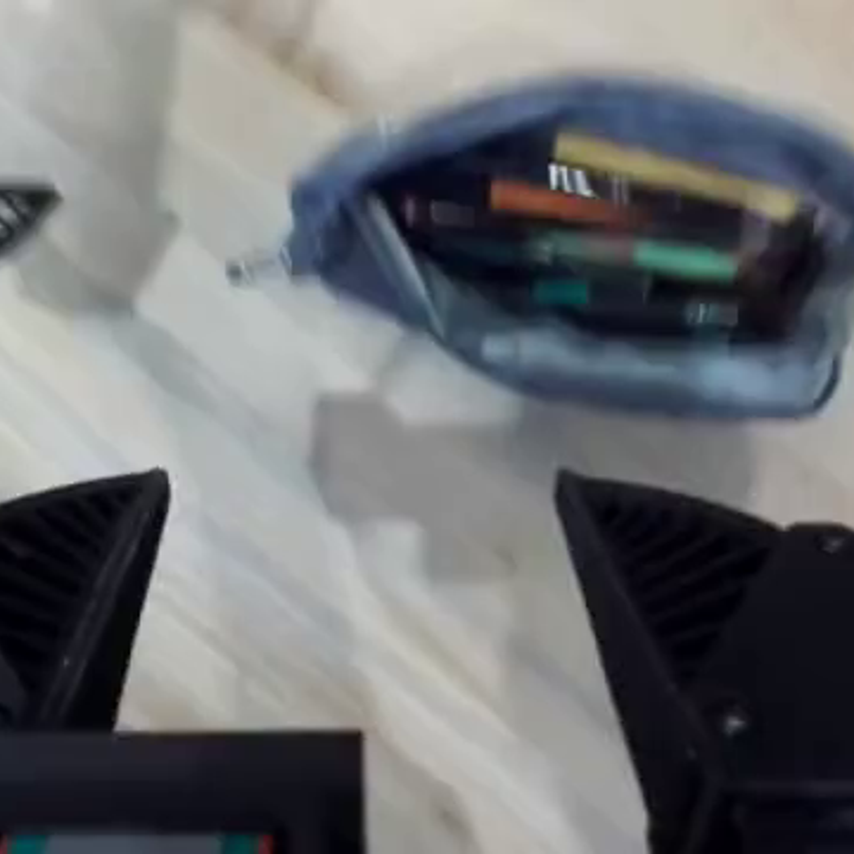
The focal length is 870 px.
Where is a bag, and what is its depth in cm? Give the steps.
Location: (641, 371)
Endpoints: (300, 179), (849, 289)
Apparent size = sqrt((849 - 300)^2 + (289 - 179)^2) = 560 px
Physical size ≈ 21.9 cm
Depth = focal length * physical size / apparent size = 870 * 21.9 / 560 = 34.0 cm
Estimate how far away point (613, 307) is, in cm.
35.2
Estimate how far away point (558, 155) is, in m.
0.35
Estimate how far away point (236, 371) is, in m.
0.43
